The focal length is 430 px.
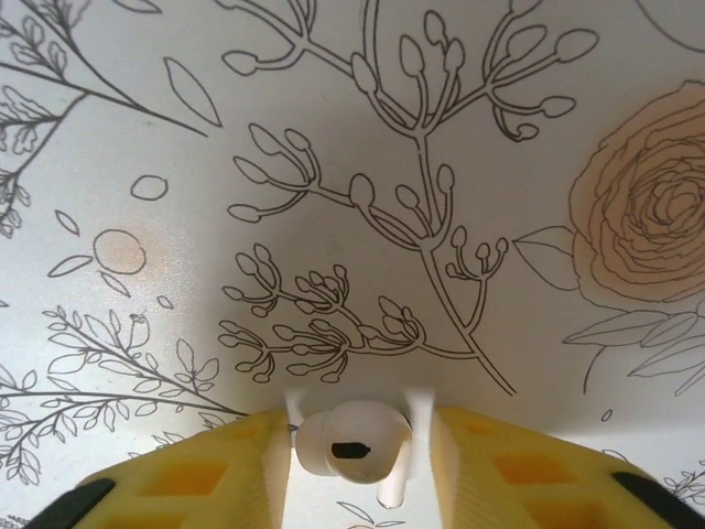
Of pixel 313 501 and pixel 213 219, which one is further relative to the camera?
pixel 313 501

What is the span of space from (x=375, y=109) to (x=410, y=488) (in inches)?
3.37

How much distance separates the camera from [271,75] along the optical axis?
0.206 ft

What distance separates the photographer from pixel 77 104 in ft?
0.211

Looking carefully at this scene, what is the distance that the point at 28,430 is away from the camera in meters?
0.093

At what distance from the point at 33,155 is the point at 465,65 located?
0.225ft

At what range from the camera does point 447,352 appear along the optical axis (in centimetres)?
8.5

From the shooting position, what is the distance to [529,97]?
64mm

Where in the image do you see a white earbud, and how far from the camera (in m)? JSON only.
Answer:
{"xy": [344, 439], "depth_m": 0.084}

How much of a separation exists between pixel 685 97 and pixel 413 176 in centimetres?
4.3

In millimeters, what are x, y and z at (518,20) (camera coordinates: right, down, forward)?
(23, -34, 60)

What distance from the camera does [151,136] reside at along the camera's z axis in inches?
2.62

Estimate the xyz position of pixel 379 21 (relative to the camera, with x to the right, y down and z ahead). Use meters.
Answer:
(0.003, -0.034, 0.060)

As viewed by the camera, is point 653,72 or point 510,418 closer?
point 653,72

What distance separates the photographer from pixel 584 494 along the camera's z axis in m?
0.059

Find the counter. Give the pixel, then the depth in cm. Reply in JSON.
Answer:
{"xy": [364, 165], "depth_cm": 6.9}

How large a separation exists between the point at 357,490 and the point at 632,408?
6.4cm

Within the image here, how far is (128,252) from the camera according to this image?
0.075 meters
